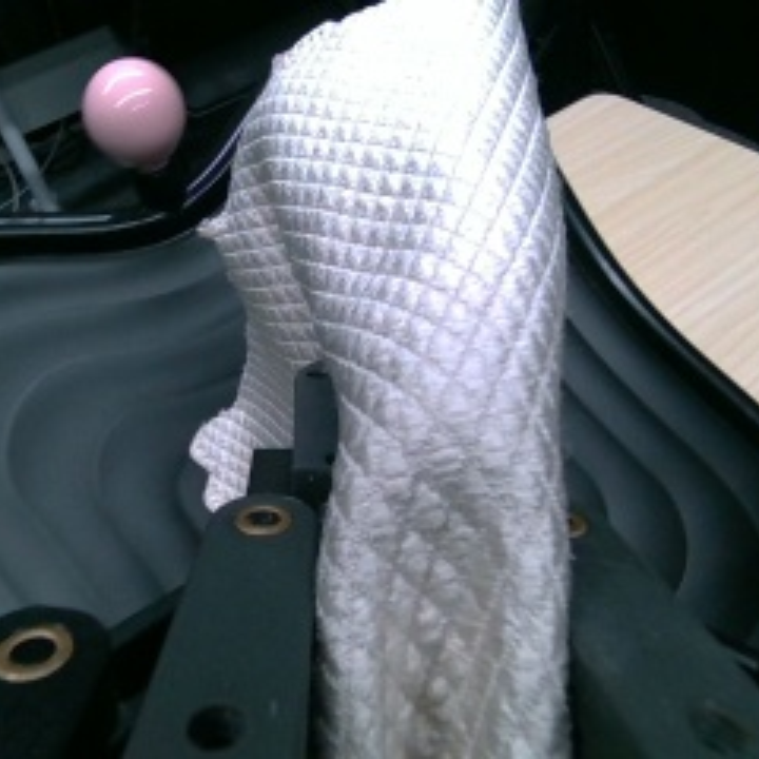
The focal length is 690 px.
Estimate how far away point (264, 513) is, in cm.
8.1
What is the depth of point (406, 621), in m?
0.069
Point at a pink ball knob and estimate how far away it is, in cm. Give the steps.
Pixel: (134, 112)
Opposite edges: (86, 87), (182, 135)
Size in pixels = sqrt((182 - 86)^2 + (135 - 87)^2) = 107 px
True size: about 3.1 cm
Distance from the camera = focal length * true size / size in pixels = 690 * 3.1 / 107 = 20.0 cm
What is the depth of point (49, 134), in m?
1.886
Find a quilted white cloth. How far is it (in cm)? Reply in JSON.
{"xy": [444, 624], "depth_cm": 6.9}
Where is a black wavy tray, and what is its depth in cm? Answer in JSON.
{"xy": [17, 362], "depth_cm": 23.0}
